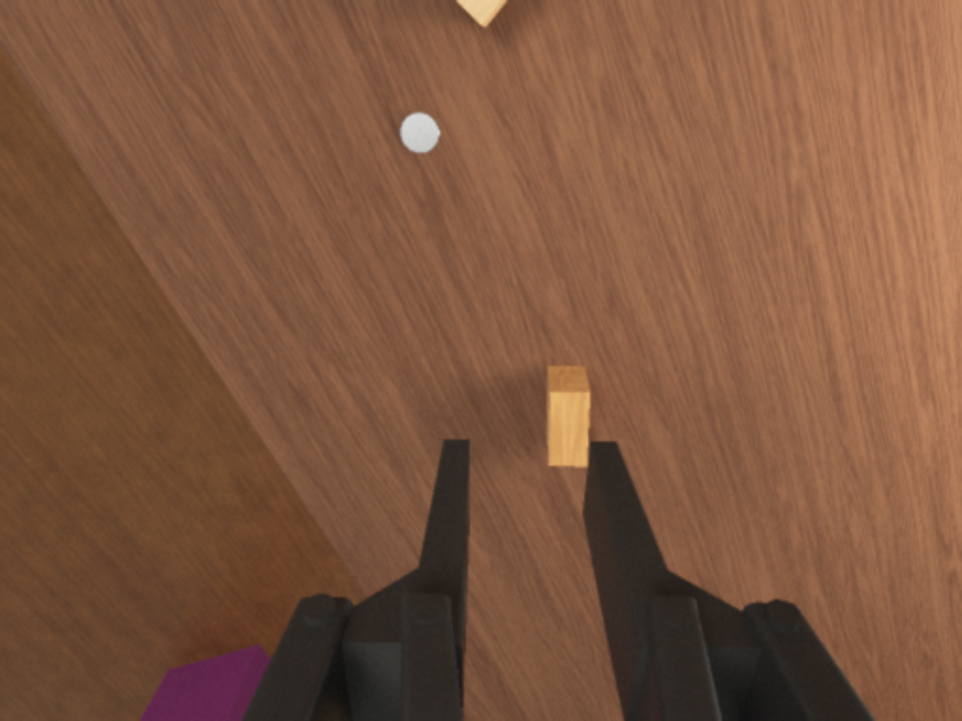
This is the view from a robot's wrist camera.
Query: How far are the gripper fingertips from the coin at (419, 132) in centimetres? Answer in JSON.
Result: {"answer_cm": 35.1}
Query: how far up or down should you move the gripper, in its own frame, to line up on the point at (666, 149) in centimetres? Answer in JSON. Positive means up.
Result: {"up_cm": 0.6}
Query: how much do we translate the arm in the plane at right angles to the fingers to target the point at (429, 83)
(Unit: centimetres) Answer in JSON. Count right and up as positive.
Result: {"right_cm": -4.6, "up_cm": 4.6}
